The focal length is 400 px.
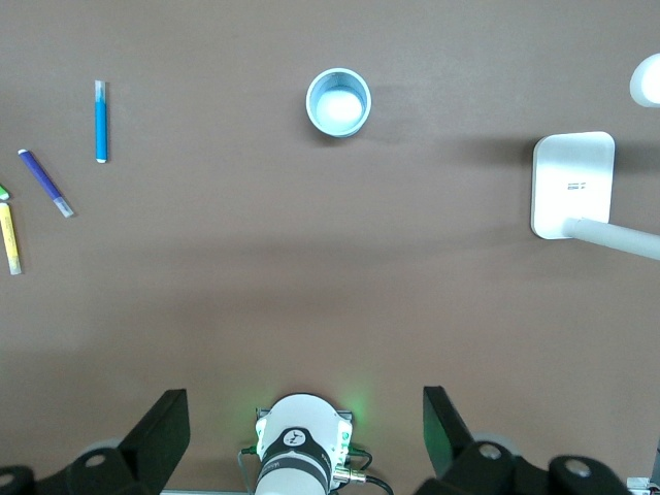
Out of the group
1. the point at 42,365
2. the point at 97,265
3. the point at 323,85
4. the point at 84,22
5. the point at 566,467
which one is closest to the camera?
the point at 566,467

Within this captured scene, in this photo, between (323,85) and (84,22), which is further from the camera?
(84,22)

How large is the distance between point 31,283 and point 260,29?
623mm

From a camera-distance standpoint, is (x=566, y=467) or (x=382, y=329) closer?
(x=566, y=467)

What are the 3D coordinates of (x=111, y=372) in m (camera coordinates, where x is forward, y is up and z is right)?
(0.778, -0.243, -0.433)

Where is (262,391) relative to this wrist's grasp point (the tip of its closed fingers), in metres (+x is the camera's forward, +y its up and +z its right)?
(0.602, -0.214, -0.124)

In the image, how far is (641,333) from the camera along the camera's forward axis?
693 mm

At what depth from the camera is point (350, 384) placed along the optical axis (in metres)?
0.750

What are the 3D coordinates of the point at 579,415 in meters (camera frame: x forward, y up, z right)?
(0.736, -0.309, 0.459)

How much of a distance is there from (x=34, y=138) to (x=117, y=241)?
0.220 metres

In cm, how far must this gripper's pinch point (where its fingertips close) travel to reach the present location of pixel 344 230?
53.0

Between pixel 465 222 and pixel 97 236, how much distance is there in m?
0.649

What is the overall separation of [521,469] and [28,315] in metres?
0.916

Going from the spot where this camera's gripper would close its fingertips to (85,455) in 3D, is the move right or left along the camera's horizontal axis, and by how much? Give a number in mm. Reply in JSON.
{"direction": "left", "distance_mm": 55}

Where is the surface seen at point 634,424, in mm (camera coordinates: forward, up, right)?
(733, -325, 560)

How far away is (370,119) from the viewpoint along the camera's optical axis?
0.641 m

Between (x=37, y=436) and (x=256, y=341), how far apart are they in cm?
52.5

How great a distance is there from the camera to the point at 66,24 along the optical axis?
63.6 cm

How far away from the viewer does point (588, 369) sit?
0.715 metres

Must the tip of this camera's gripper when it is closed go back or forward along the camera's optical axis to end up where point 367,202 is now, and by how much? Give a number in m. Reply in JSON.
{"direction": "forward", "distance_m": 0.508}

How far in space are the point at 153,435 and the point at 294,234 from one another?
1.894 ft

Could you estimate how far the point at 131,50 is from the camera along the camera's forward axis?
639 mm

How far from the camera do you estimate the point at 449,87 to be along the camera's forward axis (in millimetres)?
622

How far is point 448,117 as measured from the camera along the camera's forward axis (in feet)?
2.076

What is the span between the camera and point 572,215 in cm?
63.3

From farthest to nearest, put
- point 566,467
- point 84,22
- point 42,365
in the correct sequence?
1. point 42,365
2. point 84,22
3. point 566,467

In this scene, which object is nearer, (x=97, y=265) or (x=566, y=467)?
(x=566, y=467)
